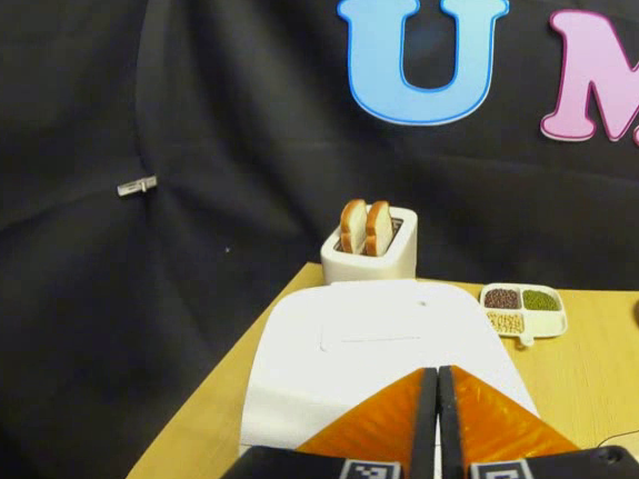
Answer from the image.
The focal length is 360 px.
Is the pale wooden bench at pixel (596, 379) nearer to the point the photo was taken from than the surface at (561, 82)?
Yes

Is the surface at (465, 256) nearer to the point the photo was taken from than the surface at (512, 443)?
No

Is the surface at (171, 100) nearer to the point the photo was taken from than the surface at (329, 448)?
No

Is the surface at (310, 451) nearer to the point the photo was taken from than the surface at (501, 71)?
Yes

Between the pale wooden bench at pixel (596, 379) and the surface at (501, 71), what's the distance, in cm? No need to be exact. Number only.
63

